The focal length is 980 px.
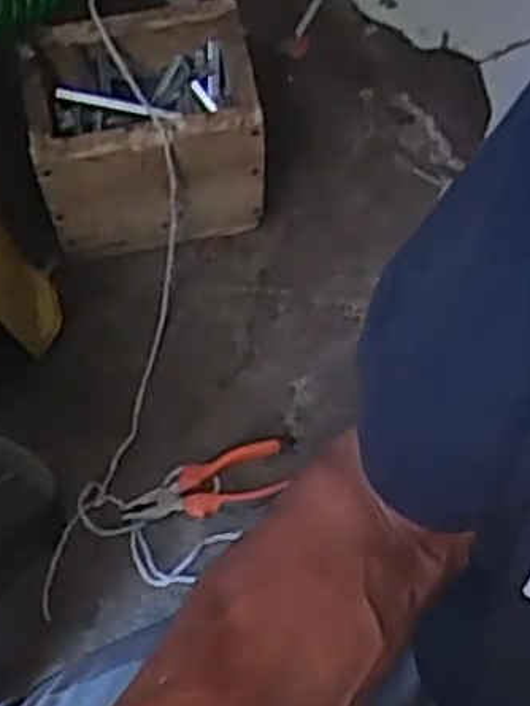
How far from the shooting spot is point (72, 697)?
22.33 inches

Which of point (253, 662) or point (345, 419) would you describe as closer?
point (253, 662)

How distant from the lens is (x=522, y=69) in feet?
3.573

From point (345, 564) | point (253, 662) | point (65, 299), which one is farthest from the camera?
point (65, 299)

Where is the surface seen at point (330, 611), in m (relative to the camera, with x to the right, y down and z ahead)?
(0.025, 0.096, 0.357)

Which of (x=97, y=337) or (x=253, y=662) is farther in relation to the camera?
(x=97, y=337)

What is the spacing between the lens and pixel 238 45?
882 mm

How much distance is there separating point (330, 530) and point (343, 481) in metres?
0.025

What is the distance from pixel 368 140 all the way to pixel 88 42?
0.310 m

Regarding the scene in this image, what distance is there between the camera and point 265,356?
94.9 centimetres

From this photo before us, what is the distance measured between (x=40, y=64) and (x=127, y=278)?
20.9 centimetres

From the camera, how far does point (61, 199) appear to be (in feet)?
2.923

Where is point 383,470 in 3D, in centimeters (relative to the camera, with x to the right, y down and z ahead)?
(4.8, 4.8, 40.1)

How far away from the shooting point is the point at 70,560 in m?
0.851

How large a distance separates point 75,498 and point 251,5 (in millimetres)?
586

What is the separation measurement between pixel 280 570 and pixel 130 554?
1.683 ft

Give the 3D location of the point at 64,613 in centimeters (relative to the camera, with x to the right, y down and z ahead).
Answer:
(-17.7, 22.8, 83.7)

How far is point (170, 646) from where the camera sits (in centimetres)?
33.8

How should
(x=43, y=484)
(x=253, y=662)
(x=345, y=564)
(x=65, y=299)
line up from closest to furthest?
(x=253, y=662), (x=345, y=564), (x=43, y=484), (x=65, y=299)

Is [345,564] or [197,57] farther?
[197,57]

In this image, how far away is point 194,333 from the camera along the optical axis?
953mm

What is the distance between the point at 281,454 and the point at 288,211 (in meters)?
0.265

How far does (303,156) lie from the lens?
3.438 feet
